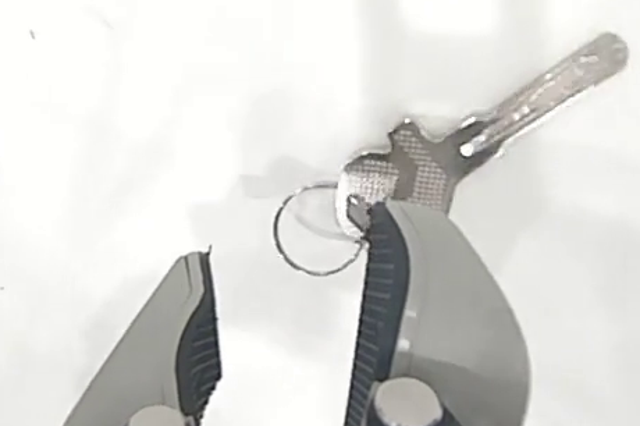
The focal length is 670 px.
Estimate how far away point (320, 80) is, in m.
0.14
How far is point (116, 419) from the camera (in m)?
0.09
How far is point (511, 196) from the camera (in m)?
0.14
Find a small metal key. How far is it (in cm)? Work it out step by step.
Pixel: (423, 170)
Edges: (340, 228), (605, 33)
Size in pixels = √((605 − 340)² + (228 − 33)²) = 329 px
True size ≈ 6.6 cm
Depth = focal length × true size ÷ size in pixels = 670 × 6.6 ÷ 329 = 13.4 cm
